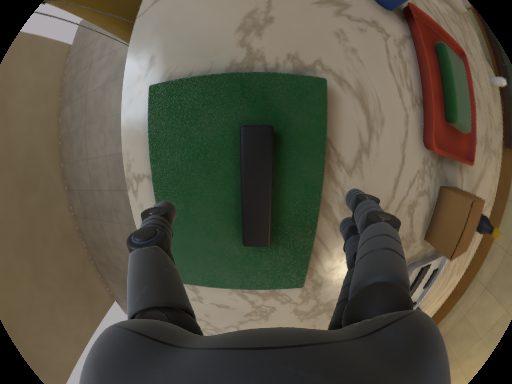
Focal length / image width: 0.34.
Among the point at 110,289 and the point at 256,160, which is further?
the point at 110,289

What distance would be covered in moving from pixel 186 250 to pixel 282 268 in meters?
0.157

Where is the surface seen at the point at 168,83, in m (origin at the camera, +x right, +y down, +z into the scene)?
(-0.114, -0.142, 0.174)

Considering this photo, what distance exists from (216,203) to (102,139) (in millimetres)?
1602

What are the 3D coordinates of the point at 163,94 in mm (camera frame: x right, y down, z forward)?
(-121, -128, 178)

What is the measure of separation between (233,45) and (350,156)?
0.229 meters

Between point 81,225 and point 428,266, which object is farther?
point 81,225

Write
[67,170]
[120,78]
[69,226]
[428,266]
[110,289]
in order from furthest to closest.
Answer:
[110,289], [69,226], [67,170], [120,78], [428,266]

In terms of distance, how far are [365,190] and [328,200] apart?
6.8 cm

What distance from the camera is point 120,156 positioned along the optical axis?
1.091 meters

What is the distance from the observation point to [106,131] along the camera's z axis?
1019 millimetres

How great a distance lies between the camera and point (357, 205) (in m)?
0.119

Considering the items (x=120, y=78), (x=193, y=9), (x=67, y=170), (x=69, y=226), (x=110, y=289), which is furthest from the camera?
(x=110, y=289)

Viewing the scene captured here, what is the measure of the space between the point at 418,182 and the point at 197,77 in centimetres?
41.4

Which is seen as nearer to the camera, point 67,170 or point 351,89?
point 351,89

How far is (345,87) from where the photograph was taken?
0.623 feet

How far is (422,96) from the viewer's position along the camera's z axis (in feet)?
0.587

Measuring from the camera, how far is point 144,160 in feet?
0.729

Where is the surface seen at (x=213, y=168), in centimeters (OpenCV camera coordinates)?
(-5.3, -2.9, 20.9)

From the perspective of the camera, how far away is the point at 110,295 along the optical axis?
66.28 inches

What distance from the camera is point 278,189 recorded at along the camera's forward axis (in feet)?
0.713

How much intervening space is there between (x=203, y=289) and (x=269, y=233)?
20.5 centimetres

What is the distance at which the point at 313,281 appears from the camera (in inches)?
11.53
